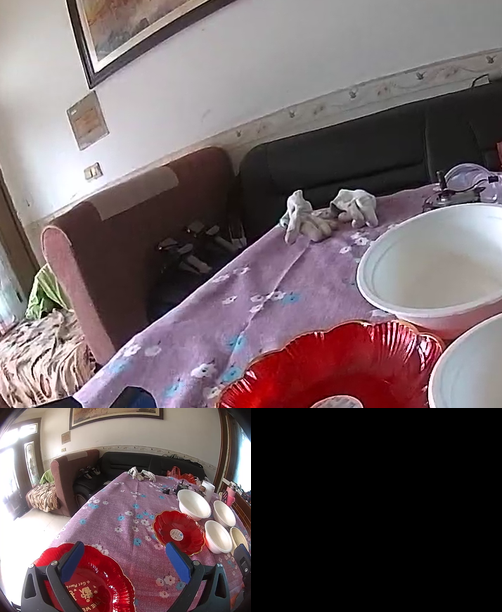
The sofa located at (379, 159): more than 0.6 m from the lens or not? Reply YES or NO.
YES.
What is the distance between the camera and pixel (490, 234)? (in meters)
Around 0.34 m.
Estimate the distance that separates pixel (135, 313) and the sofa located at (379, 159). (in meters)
Around 1.06 m.
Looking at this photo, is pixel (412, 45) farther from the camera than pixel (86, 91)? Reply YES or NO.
NO.
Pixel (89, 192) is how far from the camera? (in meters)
Around 2.80 m.
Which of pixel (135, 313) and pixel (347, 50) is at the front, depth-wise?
Pixel (135, 313).
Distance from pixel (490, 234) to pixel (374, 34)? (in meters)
Around 1.56 m.
